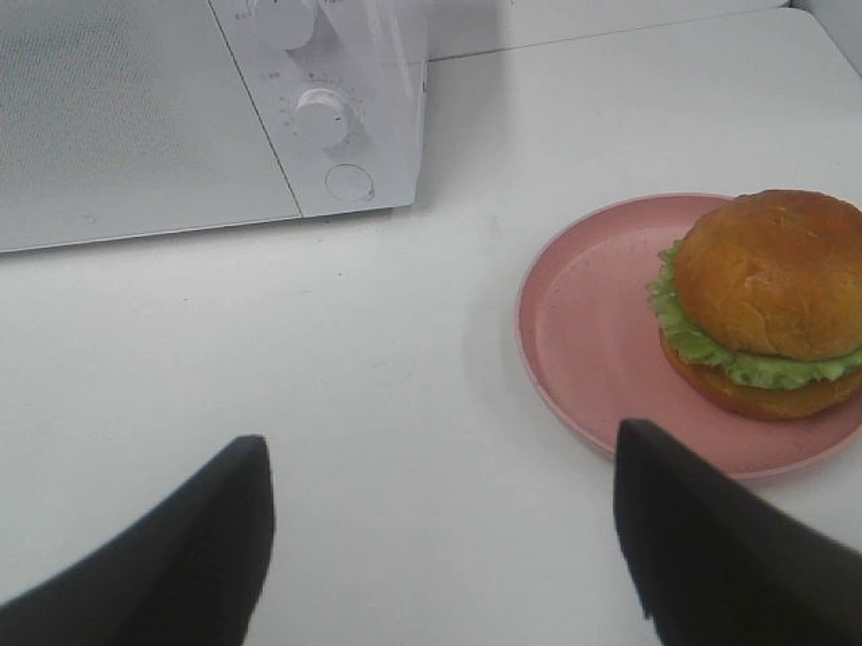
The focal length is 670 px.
What's the actual width across the round button at (x=348, y=182), in centimetres?
=> about 3.4 cm
